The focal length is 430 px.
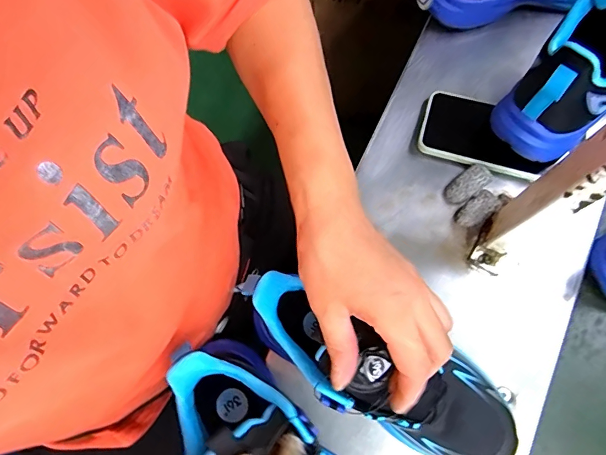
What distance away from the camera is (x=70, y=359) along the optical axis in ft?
0.736

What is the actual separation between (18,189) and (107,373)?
5.82 inches

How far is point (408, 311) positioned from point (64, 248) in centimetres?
18.1

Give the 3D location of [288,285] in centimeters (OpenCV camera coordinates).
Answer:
(-1.1, 4.4, 32.8)

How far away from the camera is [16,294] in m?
0.178

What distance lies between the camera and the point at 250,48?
28.4cm

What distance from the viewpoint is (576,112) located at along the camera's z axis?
14.94 inches

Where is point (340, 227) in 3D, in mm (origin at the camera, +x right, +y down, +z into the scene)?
(22, 0, 255)

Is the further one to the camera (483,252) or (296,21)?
(483,252)

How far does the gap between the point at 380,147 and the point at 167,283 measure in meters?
0.282

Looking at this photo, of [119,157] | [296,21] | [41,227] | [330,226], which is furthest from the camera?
[296,21]

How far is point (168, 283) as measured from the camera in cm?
28.5

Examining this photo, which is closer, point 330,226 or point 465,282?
point 330,226

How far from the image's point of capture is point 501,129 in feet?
1.379

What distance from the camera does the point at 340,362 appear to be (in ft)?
0.885

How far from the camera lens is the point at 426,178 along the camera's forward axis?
45.2 cm

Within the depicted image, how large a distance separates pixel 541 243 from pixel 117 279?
37.5 centimetres

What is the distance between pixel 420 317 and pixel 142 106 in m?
0.191

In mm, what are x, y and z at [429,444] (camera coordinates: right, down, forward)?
(97, 167, 330)

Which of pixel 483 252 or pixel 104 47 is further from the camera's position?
pixel 483 252

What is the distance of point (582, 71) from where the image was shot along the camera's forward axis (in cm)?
33.9

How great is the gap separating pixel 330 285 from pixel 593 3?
0.356m

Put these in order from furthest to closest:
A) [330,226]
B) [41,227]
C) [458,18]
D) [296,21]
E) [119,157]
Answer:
1. [458,18]
2. [296,21]
3. [330,226]
4. [119,157]
5. [41,227]
